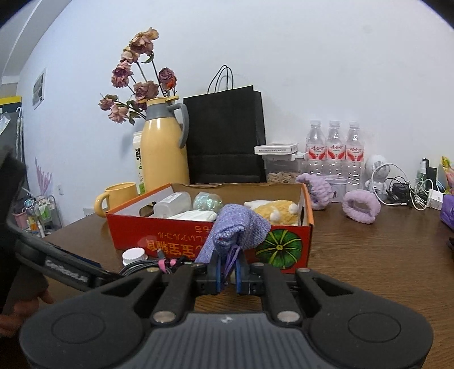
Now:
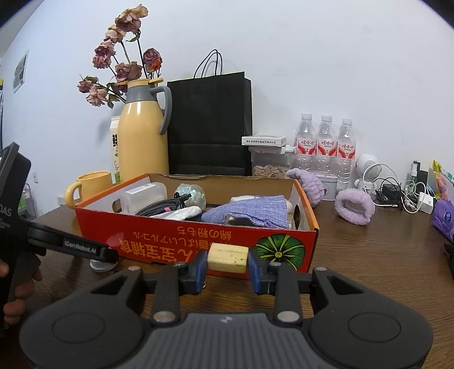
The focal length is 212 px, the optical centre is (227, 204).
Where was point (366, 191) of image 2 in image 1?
[375, 191]
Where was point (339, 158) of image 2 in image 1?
[348, 161]
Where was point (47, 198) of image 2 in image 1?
[73, 209]
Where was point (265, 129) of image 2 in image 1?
[278, 138]
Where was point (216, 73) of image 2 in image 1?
[227, 87]
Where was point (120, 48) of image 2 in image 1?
[136, 68]
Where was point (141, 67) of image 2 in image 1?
[157, 85]
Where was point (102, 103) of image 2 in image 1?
[124, 120]
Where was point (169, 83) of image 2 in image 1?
[185, 99]
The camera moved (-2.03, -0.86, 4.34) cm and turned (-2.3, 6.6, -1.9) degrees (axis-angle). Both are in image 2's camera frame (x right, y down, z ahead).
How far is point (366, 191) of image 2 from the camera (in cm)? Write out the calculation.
Match in image 1: (375, 191)
Lens distortion: too large to triangulate
Estimated depth ≈ 53.7 cm
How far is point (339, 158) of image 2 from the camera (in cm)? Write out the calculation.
Match in image 1: (348, 161)
Lens distortion: too large to triangulate
Estimated depth ≈ 53.8 cm
